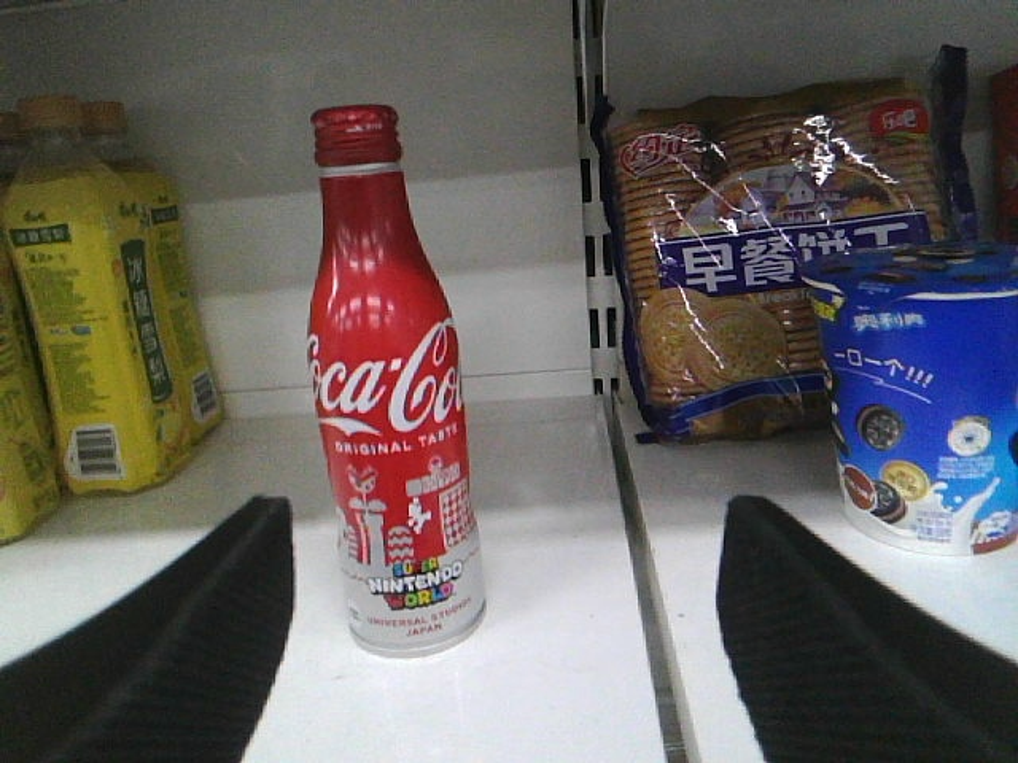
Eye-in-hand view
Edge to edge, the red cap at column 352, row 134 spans 18 mm.
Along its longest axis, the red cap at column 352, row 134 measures 25 mm.
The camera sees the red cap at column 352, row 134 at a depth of 242 mm.
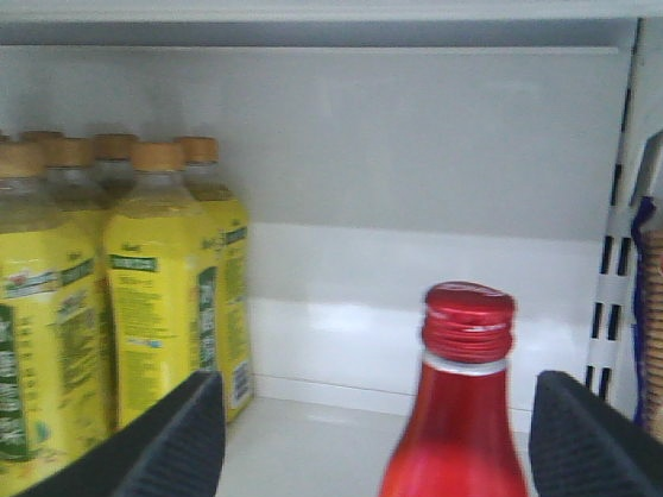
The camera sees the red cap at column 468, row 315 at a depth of 162 mm.
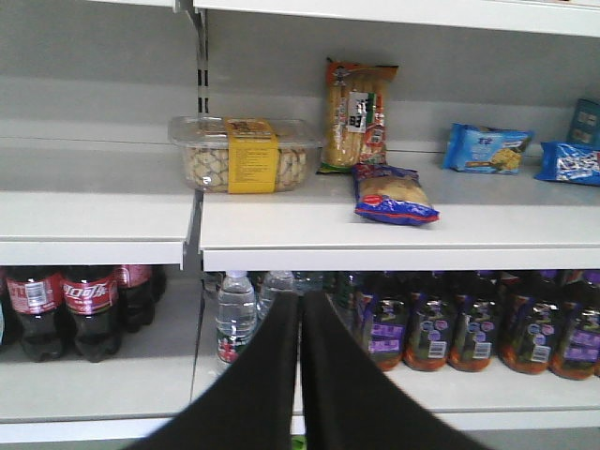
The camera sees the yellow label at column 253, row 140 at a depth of 683 mm.
